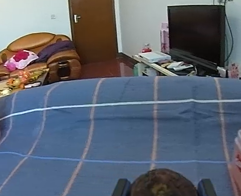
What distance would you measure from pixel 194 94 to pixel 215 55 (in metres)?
1.34

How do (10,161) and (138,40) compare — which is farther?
(138,40)

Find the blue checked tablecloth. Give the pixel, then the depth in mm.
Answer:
[134,128], 293 mm

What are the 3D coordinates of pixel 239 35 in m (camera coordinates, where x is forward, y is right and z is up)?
(1.353, 0.804, 0.465)

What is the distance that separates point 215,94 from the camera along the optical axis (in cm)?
28.4

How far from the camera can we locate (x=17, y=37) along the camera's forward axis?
3.77m

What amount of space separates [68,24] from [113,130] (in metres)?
4.12

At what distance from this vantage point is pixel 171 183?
0.10 m

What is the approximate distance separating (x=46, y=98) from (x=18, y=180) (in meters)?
0.15

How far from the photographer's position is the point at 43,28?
3895 mm

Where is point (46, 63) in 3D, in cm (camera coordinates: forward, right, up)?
(312.9, -108.9, 51.9)

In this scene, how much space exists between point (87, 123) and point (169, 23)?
6.257 feet

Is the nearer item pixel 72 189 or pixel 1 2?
pixel 72 189

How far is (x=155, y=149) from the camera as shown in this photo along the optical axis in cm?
26.3

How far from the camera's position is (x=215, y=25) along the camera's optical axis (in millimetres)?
1390

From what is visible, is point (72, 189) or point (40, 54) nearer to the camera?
point (72, 189)

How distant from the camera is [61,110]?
13.40 inches

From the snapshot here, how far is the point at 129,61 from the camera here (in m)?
3.89
